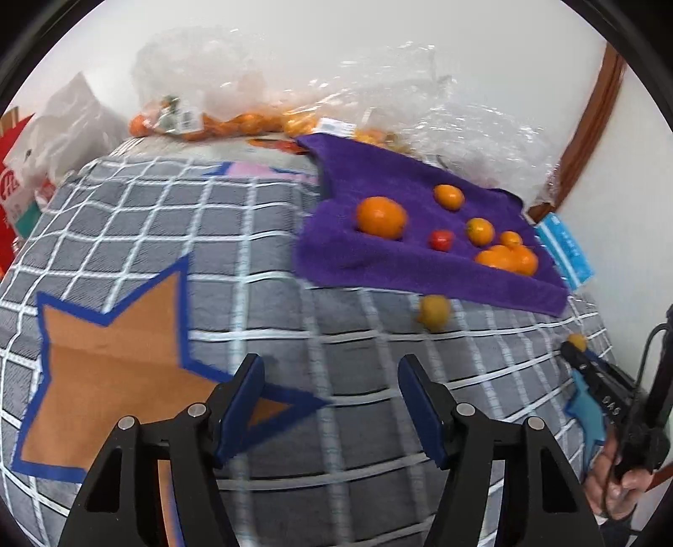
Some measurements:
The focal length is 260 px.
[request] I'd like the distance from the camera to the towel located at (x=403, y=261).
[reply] 6.6 inches
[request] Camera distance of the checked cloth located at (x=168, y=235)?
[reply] 6.2 inches
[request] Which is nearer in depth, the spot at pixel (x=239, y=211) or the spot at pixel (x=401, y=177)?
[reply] The spot at pixel (x=239, y=211)
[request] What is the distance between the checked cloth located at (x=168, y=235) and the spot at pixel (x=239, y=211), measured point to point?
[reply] 2.4 inches
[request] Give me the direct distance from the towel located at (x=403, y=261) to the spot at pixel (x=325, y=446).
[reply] 4.8 inches
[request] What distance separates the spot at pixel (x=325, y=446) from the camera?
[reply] 4.1 inches
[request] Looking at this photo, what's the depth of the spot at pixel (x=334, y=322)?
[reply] 6.0 inches
